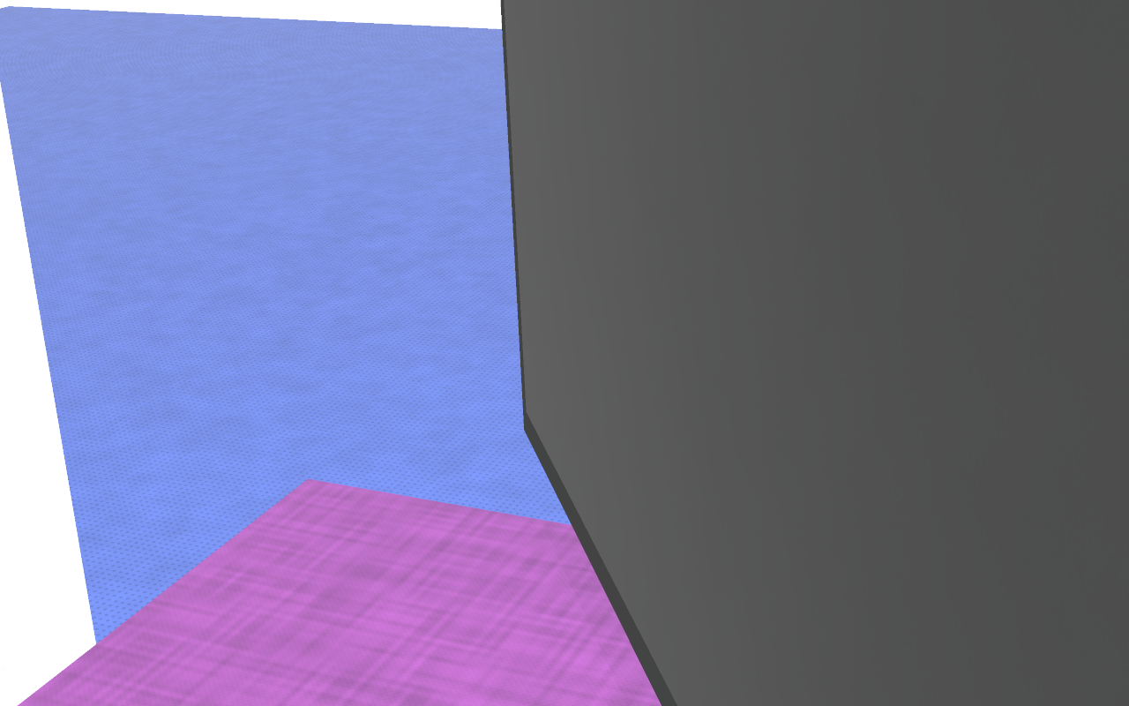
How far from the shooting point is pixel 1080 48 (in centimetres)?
18.5

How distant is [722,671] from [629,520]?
8.1cm

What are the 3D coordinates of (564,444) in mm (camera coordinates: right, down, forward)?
(0, 29, 518)

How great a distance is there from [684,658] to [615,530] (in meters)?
0.067

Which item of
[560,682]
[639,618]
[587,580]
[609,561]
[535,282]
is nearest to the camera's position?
[639,618]

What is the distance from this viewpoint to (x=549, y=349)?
52.4cm

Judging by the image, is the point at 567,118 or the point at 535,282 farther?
the point at 535,282

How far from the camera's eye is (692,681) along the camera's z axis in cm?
39.4

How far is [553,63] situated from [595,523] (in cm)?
13.3

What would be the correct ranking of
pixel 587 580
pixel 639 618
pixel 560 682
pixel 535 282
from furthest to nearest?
pixel 587 580 → pixel 560 682 → pixel 535 282 → pixel 639 618

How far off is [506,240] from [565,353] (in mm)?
2750

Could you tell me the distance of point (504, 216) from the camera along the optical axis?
3383 millimetres

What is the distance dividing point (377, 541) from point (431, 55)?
435.6 cm

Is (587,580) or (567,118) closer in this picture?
(567,118)

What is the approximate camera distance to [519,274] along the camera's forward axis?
0.563 m

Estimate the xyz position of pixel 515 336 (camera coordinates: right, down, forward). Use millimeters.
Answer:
(-82, -27, 2756)

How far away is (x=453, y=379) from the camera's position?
2597mm

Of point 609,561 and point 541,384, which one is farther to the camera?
point 541,384

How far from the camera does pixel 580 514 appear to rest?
50.6 centimetres

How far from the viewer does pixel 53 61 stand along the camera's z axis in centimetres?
506.0

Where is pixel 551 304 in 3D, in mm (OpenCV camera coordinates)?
(-4, -15, 511)

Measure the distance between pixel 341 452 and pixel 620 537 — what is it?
1940mm

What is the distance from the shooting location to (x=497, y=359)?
8.743 feet
